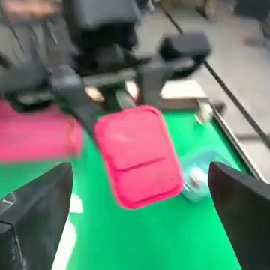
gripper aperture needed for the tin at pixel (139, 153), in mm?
48 millimetres.
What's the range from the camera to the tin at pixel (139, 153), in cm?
16.5 centimetres.
